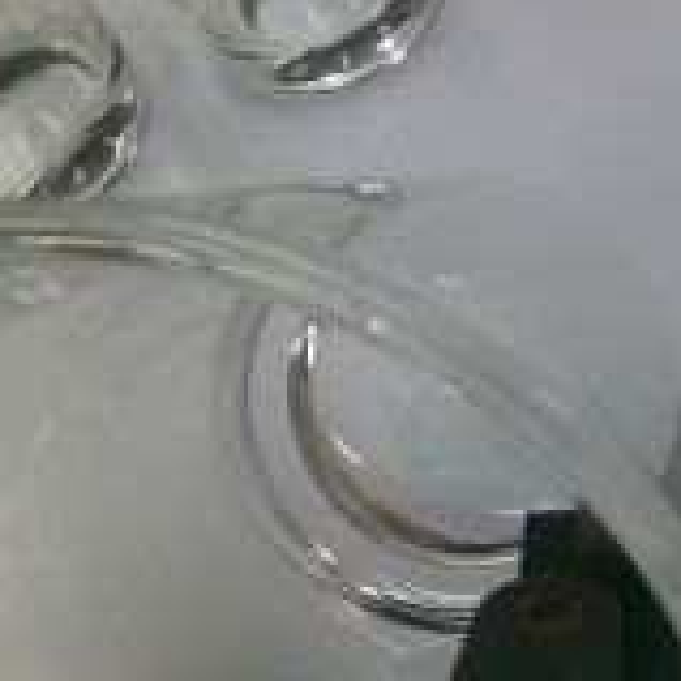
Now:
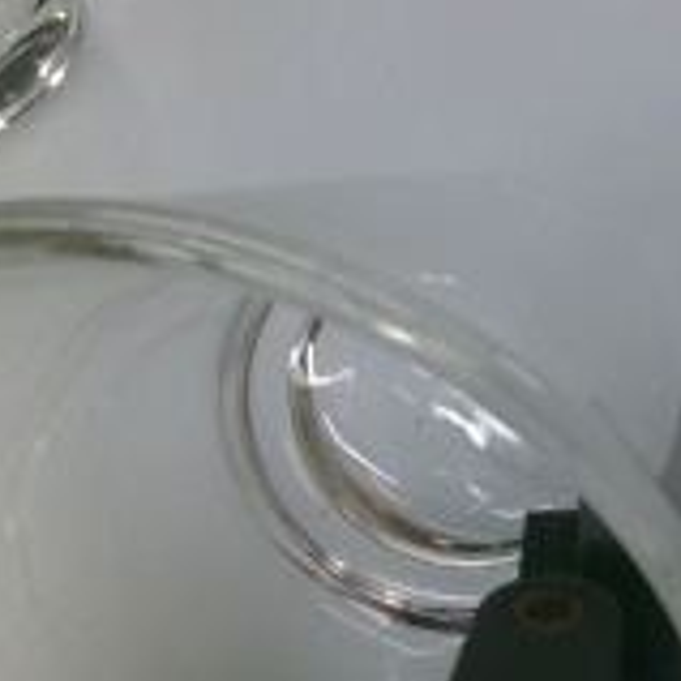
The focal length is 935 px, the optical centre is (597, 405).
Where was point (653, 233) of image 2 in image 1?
out of view
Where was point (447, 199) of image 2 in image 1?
out of view
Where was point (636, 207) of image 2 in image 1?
out of view
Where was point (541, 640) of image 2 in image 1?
on the gripper
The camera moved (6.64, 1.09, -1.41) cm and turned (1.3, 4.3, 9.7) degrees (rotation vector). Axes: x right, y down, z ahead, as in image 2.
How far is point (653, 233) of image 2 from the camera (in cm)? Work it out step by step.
Match in image 1: out of view, so can't triangulate
Estimated depth: about 20.3 cm
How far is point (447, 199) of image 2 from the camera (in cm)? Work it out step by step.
Match in image 1: out of view, so can't triangulate
Estimated depth: about 21.5 cm
